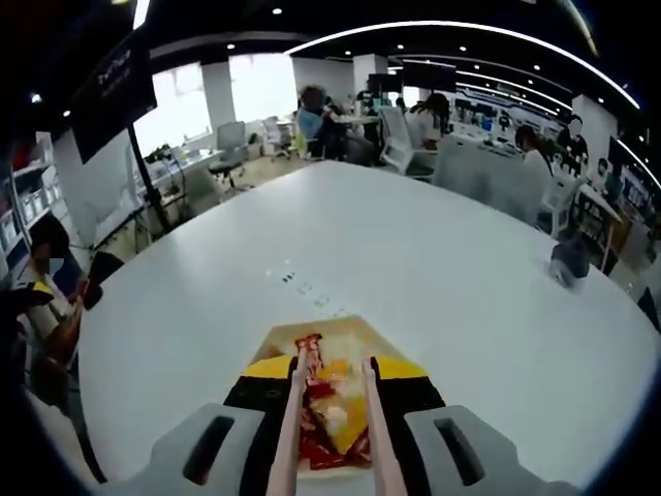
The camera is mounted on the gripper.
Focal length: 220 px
the wrapped food at 328,408 z distance from camera - 19.7 centimetres
the container at 356,336/pixel 232,302 farther from lens - Pixel 232,302
depth of pixel 207,155 - 174.6 centimetres
